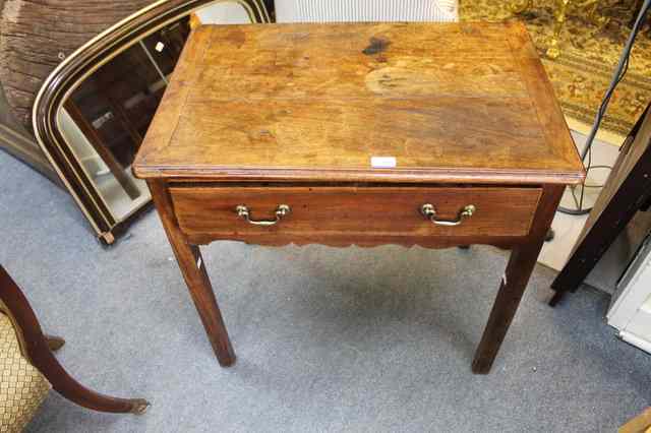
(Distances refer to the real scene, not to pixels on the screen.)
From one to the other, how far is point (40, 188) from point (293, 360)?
4.37ft

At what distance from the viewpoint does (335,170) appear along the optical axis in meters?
0.79

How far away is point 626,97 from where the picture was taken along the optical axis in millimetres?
2027

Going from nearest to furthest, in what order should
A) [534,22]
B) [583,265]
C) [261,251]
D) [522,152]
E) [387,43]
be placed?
[522,152], [387,43], [583,265], [261,251], [534,22]

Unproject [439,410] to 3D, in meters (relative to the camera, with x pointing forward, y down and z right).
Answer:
(1.22, 0.50, 0.30)

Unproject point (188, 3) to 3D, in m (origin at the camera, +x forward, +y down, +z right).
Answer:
(1.43, -0.65, -0.42)

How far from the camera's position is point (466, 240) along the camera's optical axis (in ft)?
2.95

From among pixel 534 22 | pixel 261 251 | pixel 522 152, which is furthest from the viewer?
pixel 534 22

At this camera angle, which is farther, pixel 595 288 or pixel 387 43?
pixel 595 288

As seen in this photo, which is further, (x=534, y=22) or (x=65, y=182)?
(x=534, y=22)

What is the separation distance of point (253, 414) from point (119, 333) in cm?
50

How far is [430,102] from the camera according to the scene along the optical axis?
92cm

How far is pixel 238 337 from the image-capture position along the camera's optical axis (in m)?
1.39

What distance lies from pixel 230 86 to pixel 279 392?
809 mm

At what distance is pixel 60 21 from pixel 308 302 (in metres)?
1.07

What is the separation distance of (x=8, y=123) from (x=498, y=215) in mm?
1767

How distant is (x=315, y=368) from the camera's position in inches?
51.8

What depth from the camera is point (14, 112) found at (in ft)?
4.29

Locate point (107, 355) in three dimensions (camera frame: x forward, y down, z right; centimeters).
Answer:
(138, 41, -64)

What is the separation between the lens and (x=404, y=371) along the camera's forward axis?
51.1 inches

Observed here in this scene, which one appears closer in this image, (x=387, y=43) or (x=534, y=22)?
(x=387, y=43)

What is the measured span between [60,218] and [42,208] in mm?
113

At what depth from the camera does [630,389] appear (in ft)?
4.05
